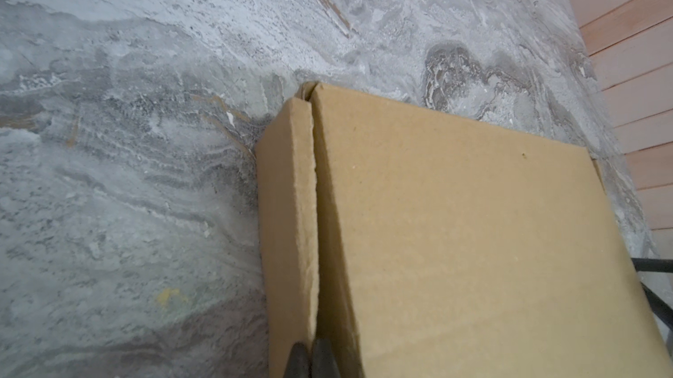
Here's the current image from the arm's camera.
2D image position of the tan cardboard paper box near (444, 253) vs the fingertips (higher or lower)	Higher
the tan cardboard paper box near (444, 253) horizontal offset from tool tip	Right 0.058m
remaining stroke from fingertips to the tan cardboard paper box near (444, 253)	0.038m
